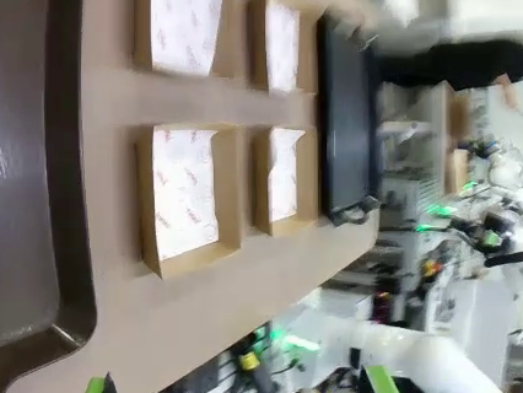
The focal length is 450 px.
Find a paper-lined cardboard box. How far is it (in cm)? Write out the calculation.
Position in the image: (286, 203)
Endpoints: (284, 128), (286, 233)
Apparent size = √((286 - 284)² + (233 - 128)²) = 105 px
Physical size ≈ 15.2 cm
Depth = focal length · physical size / apparent size = 450 · 15.2 / 105 = 65.1 cm
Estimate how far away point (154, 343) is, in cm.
44.7
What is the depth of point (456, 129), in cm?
217.3
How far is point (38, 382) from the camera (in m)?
0.328
